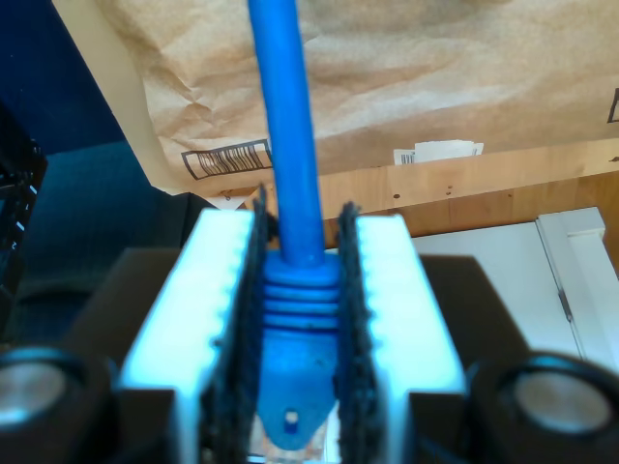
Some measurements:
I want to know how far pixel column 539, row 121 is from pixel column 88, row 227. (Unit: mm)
roughly 941 millimeters
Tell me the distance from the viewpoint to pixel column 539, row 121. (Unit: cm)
Roughly 49.1 centimeters.
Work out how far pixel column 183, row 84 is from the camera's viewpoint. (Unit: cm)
Approximately 46.5 centimeters.
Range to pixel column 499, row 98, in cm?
Roughly 47.2 centimeters.
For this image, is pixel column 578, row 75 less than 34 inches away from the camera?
Yes.
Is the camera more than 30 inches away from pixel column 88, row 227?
Yes.
